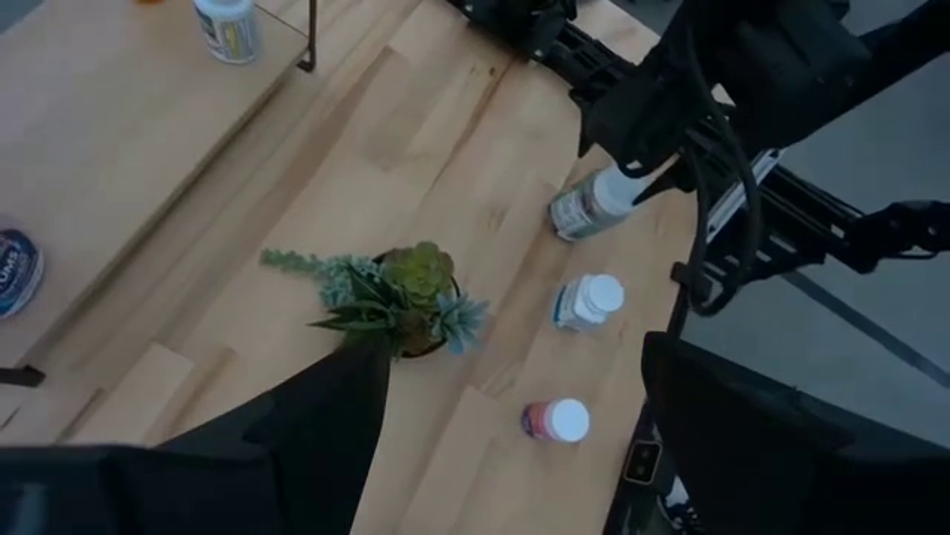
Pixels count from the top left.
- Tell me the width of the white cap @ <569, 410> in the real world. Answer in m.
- 0.038 meters.
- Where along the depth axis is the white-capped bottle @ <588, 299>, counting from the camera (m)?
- 0.485 meters.
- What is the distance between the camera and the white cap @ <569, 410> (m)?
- 0.443 meters.
